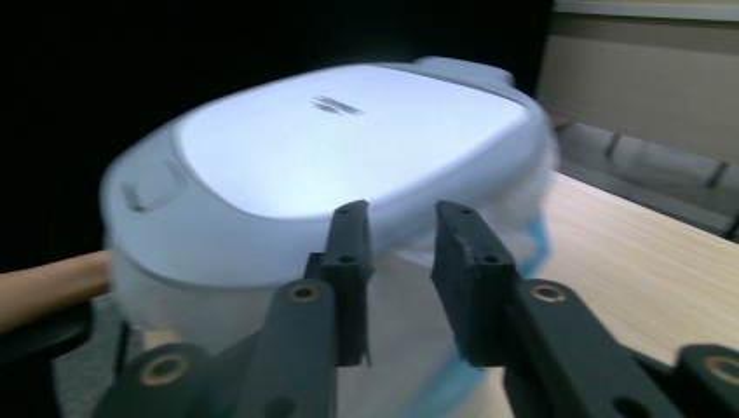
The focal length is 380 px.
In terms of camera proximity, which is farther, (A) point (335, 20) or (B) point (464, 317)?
(A) point (335, 20)

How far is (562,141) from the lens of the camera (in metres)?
2.01

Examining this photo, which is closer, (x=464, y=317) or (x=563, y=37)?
(x=464, y=317)

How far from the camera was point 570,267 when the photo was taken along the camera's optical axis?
431 mm

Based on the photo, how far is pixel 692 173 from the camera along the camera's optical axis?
1.64 meters

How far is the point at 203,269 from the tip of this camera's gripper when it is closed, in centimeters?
7.2

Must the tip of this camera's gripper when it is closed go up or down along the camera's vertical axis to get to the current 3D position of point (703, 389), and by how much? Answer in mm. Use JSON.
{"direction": "down", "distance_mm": 18}

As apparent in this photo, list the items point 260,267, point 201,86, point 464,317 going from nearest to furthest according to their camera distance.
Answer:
1. point 464,317
2. point 260,267
3. point 201,86

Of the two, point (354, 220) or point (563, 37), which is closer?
point (354, 220)

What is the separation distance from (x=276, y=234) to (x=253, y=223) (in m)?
0.01

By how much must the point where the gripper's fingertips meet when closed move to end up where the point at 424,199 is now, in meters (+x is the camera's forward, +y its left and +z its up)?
(0.028, -0.012, 0.010)

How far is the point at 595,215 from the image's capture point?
19.68 inches

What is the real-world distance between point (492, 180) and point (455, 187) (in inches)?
0.61

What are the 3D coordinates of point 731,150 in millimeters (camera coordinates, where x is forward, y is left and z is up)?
(1266, -1217, 194)

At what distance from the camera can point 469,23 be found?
1.44 m

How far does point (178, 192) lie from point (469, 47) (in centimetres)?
155.3

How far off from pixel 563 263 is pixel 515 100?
308mm

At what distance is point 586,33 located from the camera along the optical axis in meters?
1.47

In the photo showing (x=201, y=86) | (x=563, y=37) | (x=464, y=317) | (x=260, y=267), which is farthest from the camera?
(x=563, y=37)

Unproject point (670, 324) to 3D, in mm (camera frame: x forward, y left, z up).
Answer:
(357, -286, -111)

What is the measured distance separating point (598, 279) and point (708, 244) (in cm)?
14.8

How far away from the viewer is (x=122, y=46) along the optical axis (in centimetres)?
100.4

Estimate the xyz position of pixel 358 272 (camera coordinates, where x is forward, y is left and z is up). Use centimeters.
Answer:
(7.4, 0.2, -1.3)

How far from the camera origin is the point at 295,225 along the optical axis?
0.464 feet

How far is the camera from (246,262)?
0.13 metres

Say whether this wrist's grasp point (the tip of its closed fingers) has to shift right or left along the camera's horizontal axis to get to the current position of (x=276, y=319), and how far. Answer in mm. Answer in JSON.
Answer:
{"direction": "left", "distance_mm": 24}

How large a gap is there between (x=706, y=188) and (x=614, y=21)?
0.79 metres
